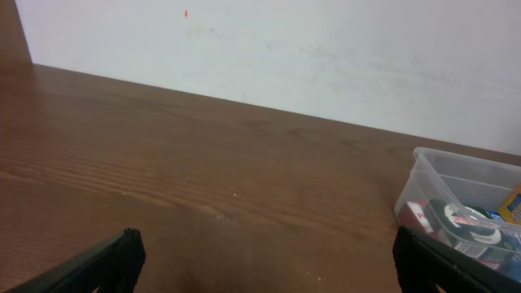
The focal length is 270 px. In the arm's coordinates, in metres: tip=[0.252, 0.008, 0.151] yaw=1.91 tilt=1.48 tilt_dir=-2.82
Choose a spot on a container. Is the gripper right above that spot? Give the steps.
Container: at (457, 181)
Going straight down, the gripper lands: below the image
Gap right in the image ≈ 0.293 m
Gap up in the image ≈ 0.219 m
Image right, in the arm's axes = (cos(yaw), sin(yaw)) = (cos(1.91), sin(1.91)) = (-0.333, 0.943)
Image up, in the arm's axes = (-sin(yaw), cos(yaw)) = (-0.943, -0.333)
Move = gap right × image right + gap up × image up = 0.293 × (-0.333, 0.943) + 0.219 × (-0.943, -0.333) = (-0.304, 0.203) m
Goal = tip + move = (0.252, 0.008) + (-0.304, 0.203) = (-0.052, 0.211) m
Distance to move = √((-0.304)² + 0.203²) = 0.366 m
Lined up (within 0.02 m)? 0.366 ≥ 0.02, so no
